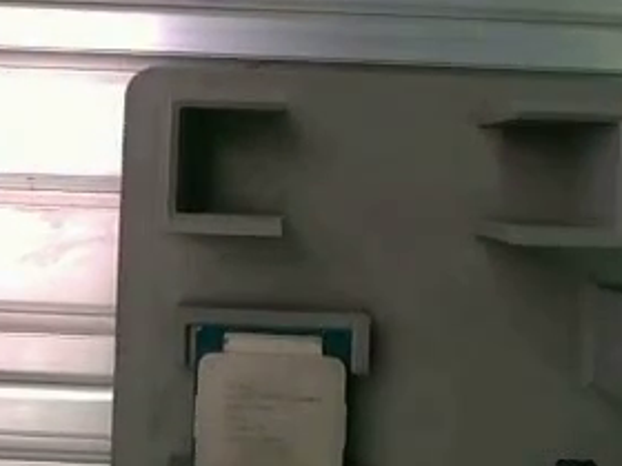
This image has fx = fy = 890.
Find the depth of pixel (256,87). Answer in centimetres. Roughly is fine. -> I'd estimate 27 centimetres.
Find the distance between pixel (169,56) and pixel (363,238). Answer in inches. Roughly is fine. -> It's about 3 inches.
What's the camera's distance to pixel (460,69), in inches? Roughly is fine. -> Its depth is about 11 inches.
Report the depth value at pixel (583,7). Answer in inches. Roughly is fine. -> 11 inches from the camera.
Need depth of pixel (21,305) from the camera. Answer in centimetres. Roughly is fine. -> Close to 27 centimetres.
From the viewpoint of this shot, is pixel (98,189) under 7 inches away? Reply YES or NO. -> NO
